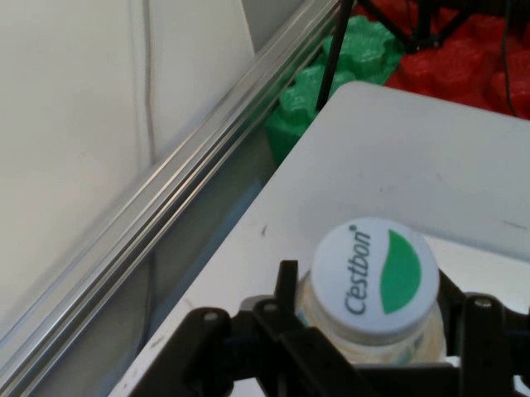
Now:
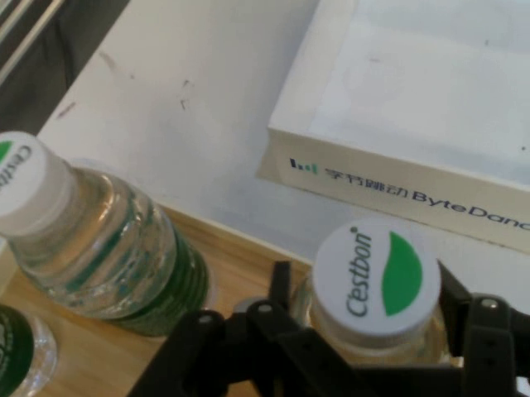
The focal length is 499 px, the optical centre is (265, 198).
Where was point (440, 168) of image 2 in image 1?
out of view
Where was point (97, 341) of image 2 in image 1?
out of view
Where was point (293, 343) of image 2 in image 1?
on the gripper
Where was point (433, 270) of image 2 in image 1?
moved
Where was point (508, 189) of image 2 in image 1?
out of view
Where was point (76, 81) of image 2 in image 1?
[166, 321]
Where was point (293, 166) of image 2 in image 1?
out of view
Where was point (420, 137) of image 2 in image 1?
out of view
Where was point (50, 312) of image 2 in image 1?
out of view
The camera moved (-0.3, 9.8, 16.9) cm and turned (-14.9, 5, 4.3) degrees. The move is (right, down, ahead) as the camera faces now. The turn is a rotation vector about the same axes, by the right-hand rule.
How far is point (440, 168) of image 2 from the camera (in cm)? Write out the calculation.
In image 1: out of view, so can't triangulate
Depth ≈ 25.8 cm
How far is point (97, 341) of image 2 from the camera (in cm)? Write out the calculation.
In image 1: out of view, so can't triangulate
Depth ≈ 33.2 cm
